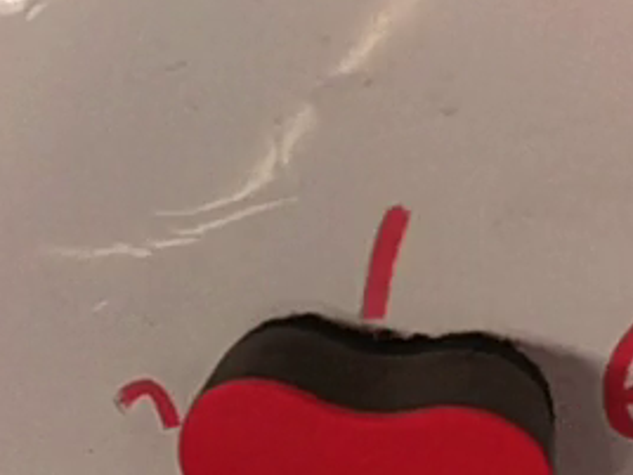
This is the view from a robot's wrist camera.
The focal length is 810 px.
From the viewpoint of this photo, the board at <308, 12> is 7.7 centimeters away.
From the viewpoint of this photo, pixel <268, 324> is 9.2 centimeters away.
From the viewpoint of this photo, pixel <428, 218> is 8.4 centimeters away.
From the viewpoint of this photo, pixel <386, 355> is 8.6 centimeters away.
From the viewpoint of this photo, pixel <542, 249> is 8.2 centimeters away.
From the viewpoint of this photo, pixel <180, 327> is 9.7 centimeters away.
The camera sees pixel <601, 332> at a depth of 8.5 centimeters.
